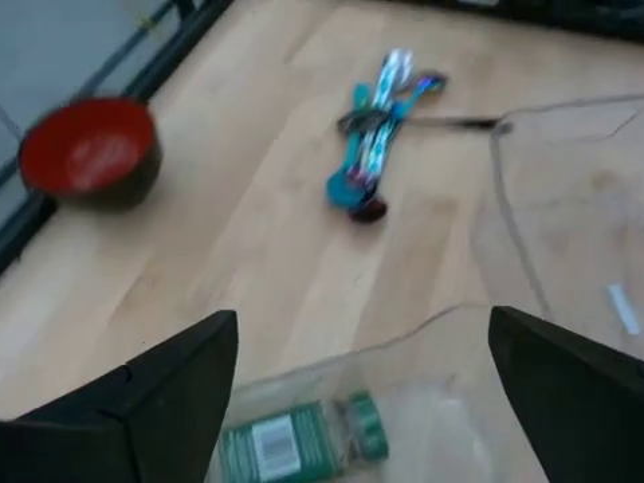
[request] Is pixel [113, 59] nearer the camera than the green-labelled jar located at [305, 432], or is it the reverse?
[reply] green-labelled jar located at [305, 432]
[request] Camera-wise, pixel [81, 274] or pixel [442, 122], which is closer?
[reply] pixel [81, 274]
[request] Between pixel [636, 404] and the green-labelled jar located at [305, 432], what's the distance in m? Number only.
[reply] 0.219
[request] Which one's nearer, pixel [636, 404] or pixel [66, 51]?
[reply] pixel [636, 404]
